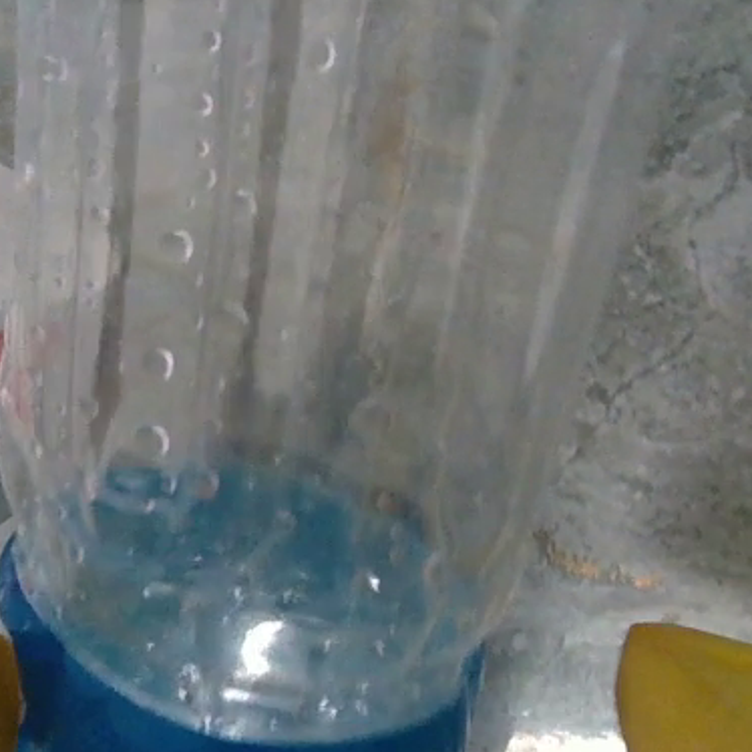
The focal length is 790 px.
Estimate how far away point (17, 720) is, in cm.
9.3
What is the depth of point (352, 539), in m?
0.083
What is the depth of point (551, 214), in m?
0.104
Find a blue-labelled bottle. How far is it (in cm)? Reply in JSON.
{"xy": [268, 491], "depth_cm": 8.6}
